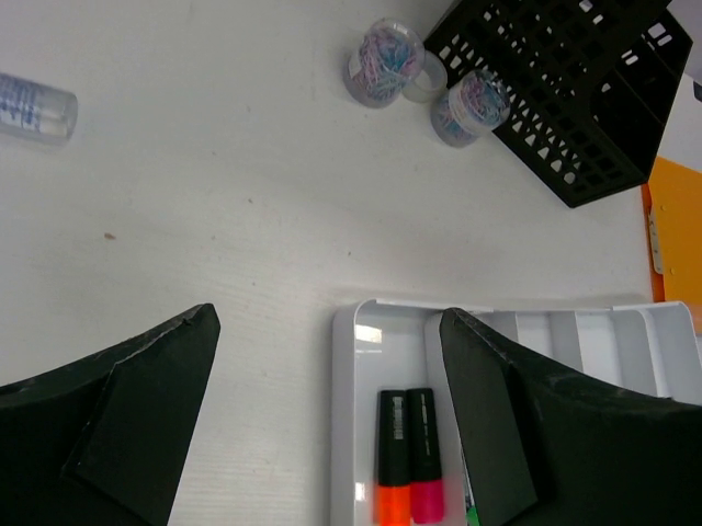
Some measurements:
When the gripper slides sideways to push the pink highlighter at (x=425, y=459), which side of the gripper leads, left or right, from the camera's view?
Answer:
Right
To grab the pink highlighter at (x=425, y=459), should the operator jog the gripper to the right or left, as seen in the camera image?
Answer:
Right
